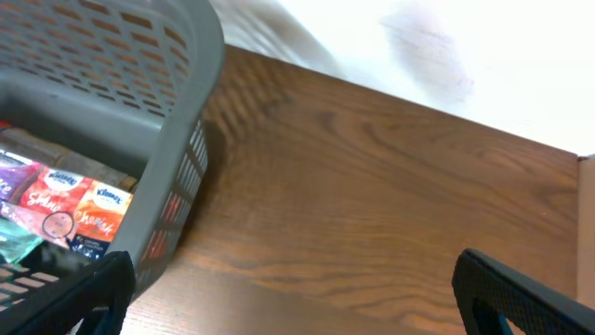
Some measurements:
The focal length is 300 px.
How far does the camera sit from pixel column 561, row 58, in centimeters? No need to be exact. Answer in a sentence.
Answer:
It's roughly 36 centimetres from the lens.
what depth is pixel column 567, row 209 at
I need it in centimeters. No need to be exact. Tell me briefly.
Answer:
Somewhere near 50 centimetres.
what is distance of pixel column 404, row 262 to the camera
I need it in centimeters. No need to be exact. Tell me briefly.
Answer:
45 centimetres.
Work out which of pixel column 237, row 288 and pixel column 137, row 252 is closer to the camera. Tell me briefly.
Answer:
pixel column 137, row 252
Pixel column 509, row 171 — depth, in centimeters? No need to be exact. Tell me briefly.
Answer:
Close to 51 centimetres.
